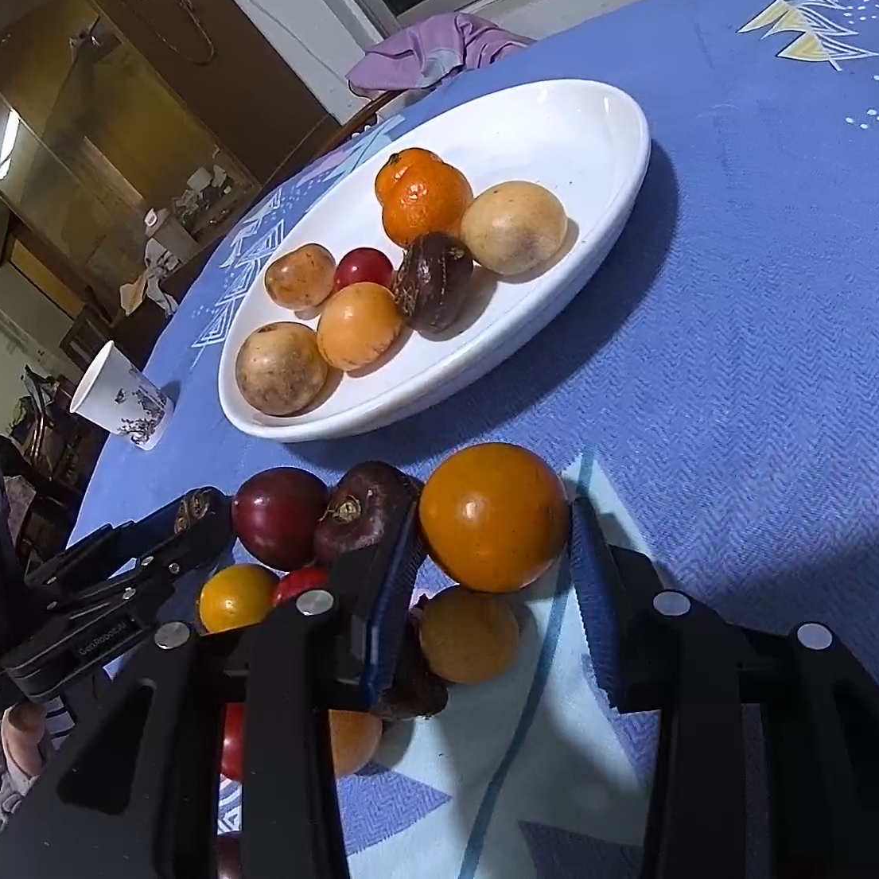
With respect to the paper cup, does the red tomato near column 366, row 262 appear down or up in the frame?

Up.

Check this for me: is the orange fruit near column 494, row 518 wider than 5 cm?

No.

Horizontally in the photo, is the path from the dark brown fruit near column 433, row 277 to the paper cup to the right or to the left?

Left.

which direction does the paper cup need to be dragged to reach the red tomato near column 366, row 262, right or left?

Right.

In the picture, would the orange fruit near column 494, row 518 be moved right or left to get to the paper cup?

Left.

To end up at the orange fruit near column 494, row 518, does the dark brown fruit near column 433, row 277 have to move farther from the camera or closer to it?

Closer.

